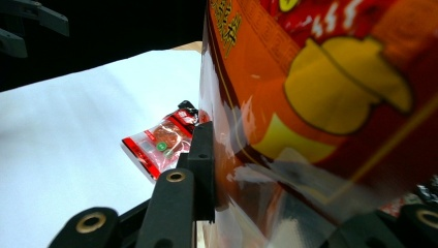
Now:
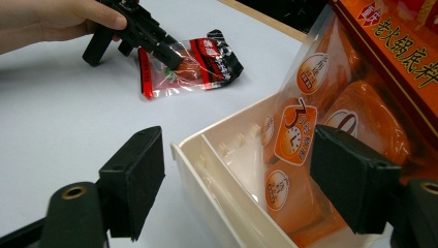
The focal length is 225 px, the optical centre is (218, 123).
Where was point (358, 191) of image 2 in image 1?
on the gripper
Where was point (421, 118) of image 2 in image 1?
on the gripper
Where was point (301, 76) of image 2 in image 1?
hidden
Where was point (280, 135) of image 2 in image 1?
hidden
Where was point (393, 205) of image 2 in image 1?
on the gripper
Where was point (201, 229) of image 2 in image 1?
out of view
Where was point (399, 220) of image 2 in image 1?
on the gripper
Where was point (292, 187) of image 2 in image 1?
out of view
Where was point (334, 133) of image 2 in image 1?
on the gripper
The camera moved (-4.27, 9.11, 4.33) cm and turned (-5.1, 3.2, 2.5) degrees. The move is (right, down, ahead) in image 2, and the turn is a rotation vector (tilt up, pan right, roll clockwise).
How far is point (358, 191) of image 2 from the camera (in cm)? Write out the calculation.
Same point in image 1: it moves with the camera, so can't triangulate
Depth ≈ 6.9 cm
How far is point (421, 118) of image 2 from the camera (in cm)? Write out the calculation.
Same point in image 1: it moves with the camera, so can't triangulate
Depth ≈ 9.7 cm
